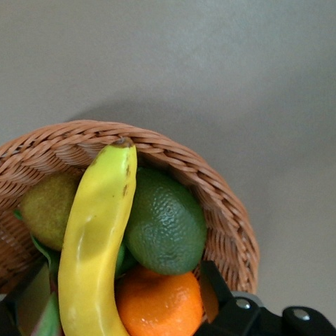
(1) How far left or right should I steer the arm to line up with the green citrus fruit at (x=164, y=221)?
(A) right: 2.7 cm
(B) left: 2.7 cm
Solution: A
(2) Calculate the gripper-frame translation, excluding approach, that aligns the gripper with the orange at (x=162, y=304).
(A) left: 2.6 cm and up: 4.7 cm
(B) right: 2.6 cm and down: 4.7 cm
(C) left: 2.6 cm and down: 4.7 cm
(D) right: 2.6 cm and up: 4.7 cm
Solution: B
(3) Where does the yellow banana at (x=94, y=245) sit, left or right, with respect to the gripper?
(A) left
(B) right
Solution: A
